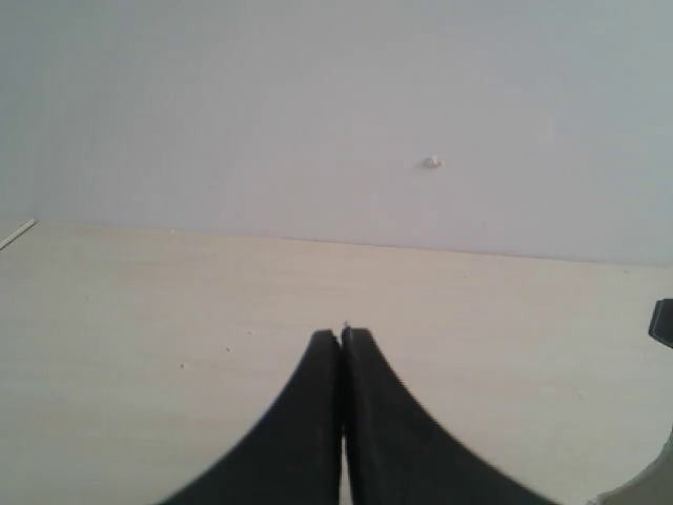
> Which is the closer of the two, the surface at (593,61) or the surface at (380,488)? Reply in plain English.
For the surface at (593,61) versus the surface at (380,488), closer to the camera is the surface at (380,488).
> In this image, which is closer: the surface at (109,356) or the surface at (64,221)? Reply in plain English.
Between the surface at (109,356) and the surface at (64,221), the one more in the foreground is the surface at (109,356).
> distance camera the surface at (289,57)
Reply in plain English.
From the look of it, the surface at (289,57) is 612 mm from the camera.
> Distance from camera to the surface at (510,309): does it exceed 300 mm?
yes
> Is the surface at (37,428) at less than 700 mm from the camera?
yes
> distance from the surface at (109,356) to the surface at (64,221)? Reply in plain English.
The 3D distance between the surface at (109,356) and the surface at (64,221) comes to 332 mm.
